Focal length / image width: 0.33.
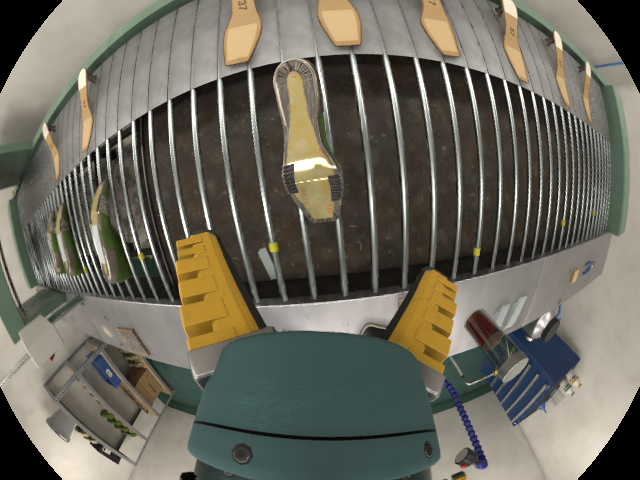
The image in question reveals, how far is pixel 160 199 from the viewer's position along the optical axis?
338 millimetres

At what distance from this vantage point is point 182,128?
38.6 centimetres

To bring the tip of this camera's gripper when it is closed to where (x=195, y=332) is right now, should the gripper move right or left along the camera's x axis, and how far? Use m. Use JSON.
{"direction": "left", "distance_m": 0.040}

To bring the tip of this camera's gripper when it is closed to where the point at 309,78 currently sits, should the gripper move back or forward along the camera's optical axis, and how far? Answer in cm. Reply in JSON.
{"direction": "forward", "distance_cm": 10.3}

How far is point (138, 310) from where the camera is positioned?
414 millimetres

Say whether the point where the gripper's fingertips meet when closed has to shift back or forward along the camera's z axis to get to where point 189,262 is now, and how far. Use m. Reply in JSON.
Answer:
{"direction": "back", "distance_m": 0.041}

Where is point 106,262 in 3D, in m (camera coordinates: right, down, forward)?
(-0.505, 0.053, 0.317)

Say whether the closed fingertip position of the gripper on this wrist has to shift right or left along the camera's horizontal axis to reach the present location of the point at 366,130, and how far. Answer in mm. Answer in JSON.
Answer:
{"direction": "right", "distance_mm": 73}

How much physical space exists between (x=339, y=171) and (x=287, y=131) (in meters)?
0.088

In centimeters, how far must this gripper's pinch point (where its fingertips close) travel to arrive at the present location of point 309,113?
21.9

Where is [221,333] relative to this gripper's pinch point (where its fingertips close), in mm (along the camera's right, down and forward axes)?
(-29, 10, -63)

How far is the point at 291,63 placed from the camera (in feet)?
0.690

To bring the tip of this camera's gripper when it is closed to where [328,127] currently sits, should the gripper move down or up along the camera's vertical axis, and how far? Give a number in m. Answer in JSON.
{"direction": "up", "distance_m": 0.193}

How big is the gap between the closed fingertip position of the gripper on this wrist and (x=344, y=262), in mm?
254

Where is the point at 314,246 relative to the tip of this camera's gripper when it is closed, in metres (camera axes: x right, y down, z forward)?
(-0.012, -0.004, 0.354)

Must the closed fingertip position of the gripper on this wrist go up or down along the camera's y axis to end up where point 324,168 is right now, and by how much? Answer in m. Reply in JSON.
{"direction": "up", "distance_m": 0.111}

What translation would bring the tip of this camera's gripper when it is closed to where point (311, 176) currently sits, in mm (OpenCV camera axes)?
(-12, -103, 157)

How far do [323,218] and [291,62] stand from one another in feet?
0.779

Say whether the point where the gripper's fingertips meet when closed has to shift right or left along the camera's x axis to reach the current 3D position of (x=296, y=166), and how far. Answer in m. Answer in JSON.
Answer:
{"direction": "left", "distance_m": 0.031}

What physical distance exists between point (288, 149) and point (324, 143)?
4.8 cm
